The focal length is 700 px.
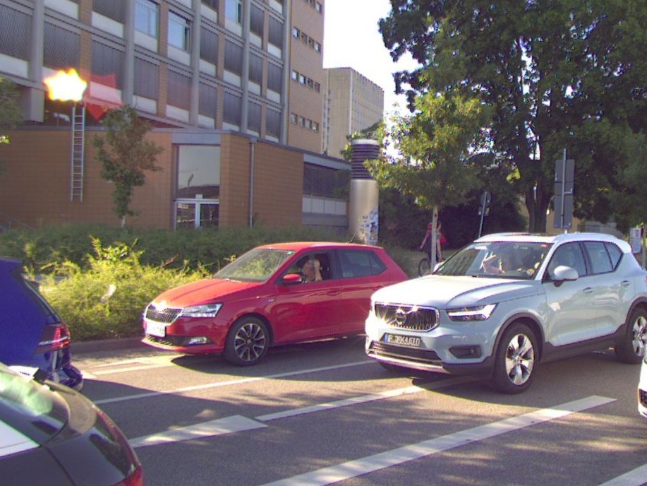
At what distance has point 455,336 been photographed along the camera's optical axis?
6.78 meters

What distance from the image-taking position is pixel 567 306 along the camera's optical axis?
754cm

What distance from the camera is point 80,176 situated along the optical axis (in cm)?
2897

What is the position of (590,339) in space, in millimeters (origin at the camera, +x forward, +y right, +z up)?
(7875, 3067, -1065)

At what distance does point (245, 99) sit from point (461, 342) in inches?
1887

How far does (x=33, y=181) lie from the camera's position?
2991cm

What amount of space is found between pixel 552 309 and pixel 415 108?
8910 mm

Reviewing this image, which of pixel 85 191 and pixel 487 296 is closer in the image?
pixel 487 296

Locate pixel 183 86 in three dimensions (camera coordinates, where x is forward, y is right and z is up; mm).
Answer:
(45801, -8924, 9696)

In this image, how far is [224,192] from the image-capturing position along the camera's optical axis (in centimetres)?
2754

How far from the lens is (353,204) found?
22546 mm

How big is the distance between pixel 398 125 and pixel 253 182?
47.4ft

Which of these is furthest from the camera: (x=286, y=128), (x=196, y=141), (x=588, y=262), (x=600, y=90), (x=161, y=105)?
(x=286, y=128)

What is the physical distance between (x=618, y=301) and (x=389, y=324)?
3062 millimetres

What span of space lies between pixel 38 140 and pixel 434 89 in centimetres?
2066

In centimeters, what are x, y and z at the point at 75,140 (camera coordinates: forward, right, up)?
(2928, -1005, 402)

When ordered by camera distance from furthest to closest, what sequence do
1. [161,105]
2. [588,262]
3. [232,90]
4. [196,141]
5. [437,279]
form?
1. [232,90]
2. [161,105]
3. [196,141]
4. [588,262]
5. [437,279]

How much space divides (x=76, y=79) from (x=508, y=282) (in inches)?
1343

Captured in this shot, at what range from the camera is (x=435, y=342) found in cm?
685

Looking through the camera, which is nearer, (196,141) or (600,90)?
(196,141)

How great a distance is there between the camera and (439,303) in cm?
683

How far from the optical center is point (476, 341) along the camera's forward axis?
6761mm

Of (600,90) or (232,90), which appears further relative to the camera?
(232,90)
